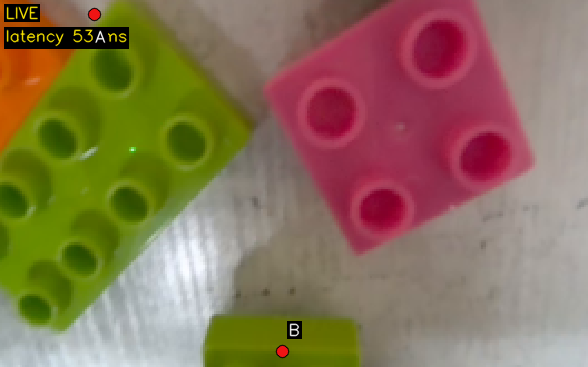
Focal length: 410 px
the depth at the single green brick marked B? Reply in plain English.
The camera is separated from the single green brick marked B by 85 millimeters.
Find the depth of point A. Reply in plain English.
Along the camera's viewing axis, point A is 76 millimeters out.
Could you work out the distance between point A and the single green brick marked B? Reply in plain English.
The 3D distance between point A and the single green brick marked B comes to 73 millimeters.
